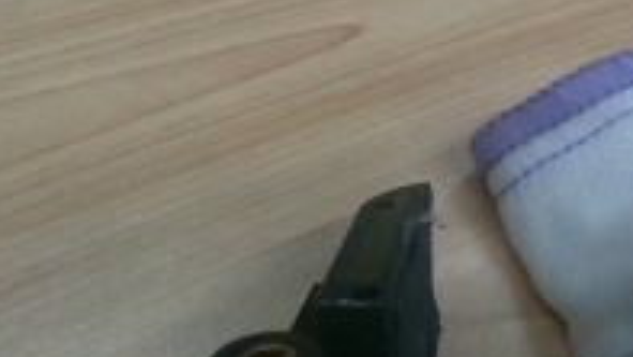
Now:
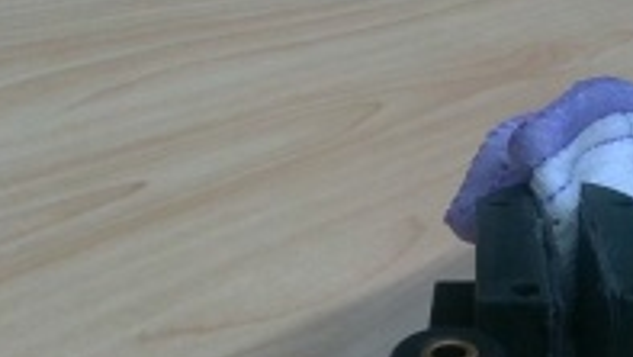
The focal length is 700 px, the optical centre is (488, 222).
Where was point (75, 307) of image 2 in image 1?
[253, 253]
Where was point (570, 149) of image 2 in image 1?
moved
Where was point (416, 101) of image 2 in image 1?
out of view
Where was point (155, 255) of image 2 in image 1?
[382, 166]
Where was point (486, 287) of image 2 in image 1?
on the gripper
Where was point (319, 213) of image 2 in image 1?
out of view
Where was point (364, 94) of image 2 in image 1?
out of view
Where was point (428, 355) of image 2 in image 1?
on the gripper
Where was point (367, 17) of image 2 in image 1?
out of view
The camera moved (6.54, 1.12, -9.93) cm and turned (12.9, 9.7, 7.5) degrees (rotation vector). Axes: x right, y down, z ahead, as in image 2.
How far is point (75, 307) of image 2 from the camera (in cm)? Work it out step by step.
Match in image 1: (253, 253)
Lens distortion: small
Corrected for the turn = (253, 253) rotated by (-12.9, -9.7, -7.5) degrees = (116, 467)
Parallax in y = 467 - 307 = 160 px
Pixels from centre = 467 - 222 = 245 px
Depth = (focal length * move down - pixels from centre * move ahead) / parallax = (700 * 1.12 - 245 * (-9.93)) / 160 = (784 - (-2432.85)) / 160 = 3216.85 / 160 = 20.1 cm
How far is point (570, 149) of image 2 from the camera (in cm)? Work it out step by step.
Match in image 1: it moved, so can't triangulate
Depth by eye ~ 10.0 cm
